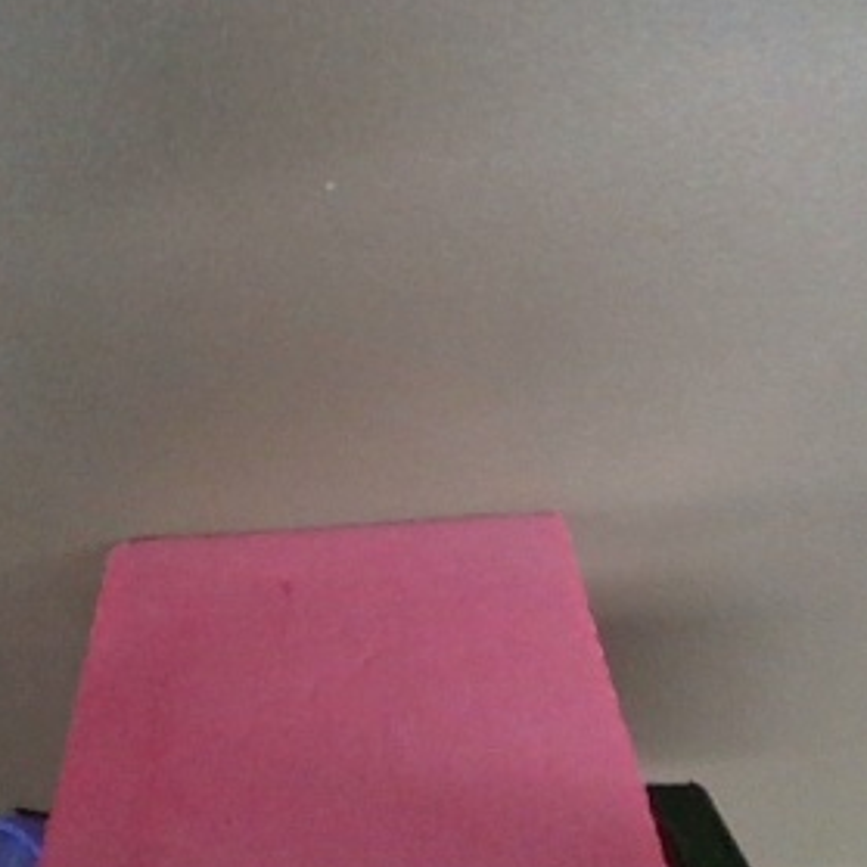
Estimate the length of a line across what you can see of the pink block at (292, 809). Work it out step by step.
Real span ≈ 5.8 cm
Opposite edges: (57, 809), (644, 809)
Span in pixels = 644 − 57 = 587 px
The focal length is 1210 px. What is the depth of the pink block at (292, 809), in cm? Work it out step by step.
Depth = focal length × real span / span in pixels = 1210 × 5.8 / 587 = 12.0 cm
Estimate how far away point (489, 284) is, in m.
0.14
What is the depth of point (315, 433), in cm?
14.9
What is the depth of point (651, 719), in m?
0.17
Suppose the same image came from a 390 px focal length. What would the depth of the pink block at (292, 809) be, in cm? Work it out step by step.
Depth = focal length × real span / span in pixels = 390 × 5.8 / 587 = 3.9 cm
